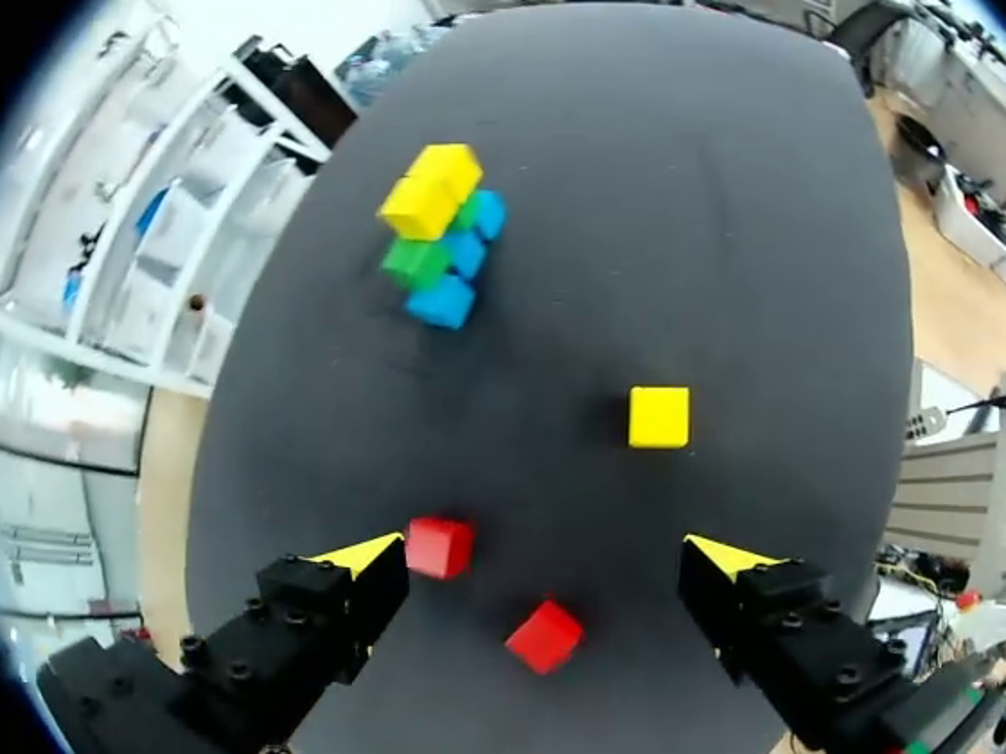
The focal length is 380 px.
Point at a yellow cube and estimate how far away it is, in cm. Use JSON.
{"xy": [658, 408], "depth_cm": 19.3}
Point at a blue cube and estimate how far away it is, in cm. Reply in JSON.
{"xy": [442, 306], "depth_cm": 24.3}
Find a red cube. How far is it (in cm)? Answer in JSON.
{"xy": [547, 641], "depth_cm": 18.1}
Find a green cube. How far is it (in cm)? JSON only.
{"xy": [414, 261], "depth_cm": 21.9}
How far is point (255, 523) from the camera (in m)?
0.285
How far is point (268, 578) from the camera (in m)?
0.061
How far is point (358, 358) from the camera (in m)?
0.287
